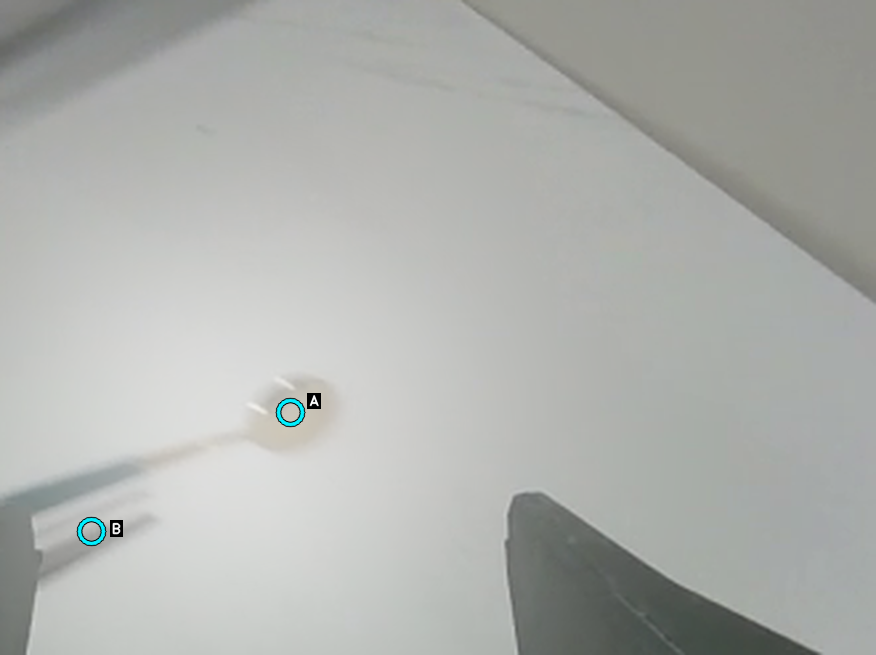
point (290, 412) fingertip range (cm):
39.3
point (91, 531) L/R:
left
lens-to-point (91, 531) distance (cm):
51.2
